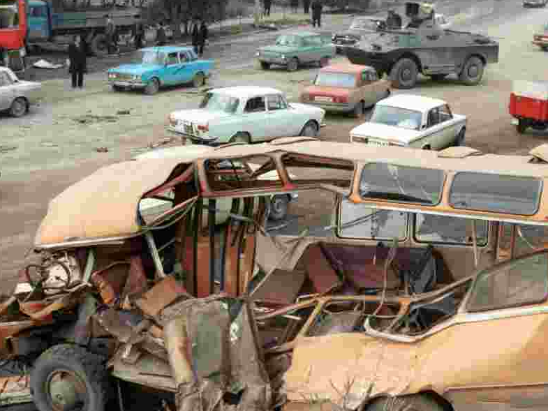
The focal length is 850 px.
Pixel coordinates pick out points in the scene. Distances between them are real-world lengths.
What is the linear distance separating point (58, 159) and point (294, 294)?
11.7 metres

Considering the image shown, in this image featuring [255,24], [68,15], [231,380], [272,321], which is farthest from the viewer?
[255,24]

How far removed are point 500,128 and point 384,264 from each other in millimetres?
15296

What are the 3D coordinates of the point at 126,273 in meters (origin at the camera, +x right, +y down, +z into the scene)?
(-1.41, 0.65, 8.22)

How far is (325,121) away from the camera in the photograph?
922 inches

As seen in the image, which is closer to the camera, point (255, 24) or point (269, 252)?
point (269, 252)

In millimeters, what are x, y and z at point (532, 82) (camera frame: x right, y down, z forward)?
(6529, -3097, 21239)

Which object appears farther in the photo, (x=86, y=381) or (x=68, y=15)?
(x=68, y=15)

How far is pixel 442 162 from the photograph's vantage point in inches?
289

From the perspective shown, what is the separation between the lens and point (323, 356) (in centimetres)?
669

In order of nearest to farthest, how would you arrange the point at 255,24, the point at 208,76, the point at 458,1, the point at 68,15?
the point at 208,76
the point at 68,15
the point at 255,24
the point at 458,1

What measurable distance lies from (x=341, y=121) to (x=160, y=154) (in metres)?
12.7

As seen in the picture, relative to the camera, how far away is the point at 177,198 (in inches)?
351

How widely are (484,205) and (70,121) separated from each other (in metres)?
17.9

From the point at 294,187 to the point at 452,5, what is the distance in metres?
59.0

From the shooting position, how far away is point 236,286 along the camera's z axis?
28.9 feet

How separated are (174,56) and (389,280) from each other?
65.6 ft

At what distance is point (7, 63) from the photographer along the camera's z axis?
29824 millimetres

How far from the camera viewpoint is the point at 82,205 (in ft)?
26.1

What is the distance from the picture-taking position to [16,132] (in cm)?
2167

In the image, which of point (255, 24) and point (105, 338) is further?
point (255, 24)

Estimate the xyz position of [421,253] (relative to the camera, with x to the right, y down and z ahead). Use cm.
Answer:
(149, 49, 860)

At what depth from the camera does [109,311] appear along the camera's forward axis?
7675 millimetres
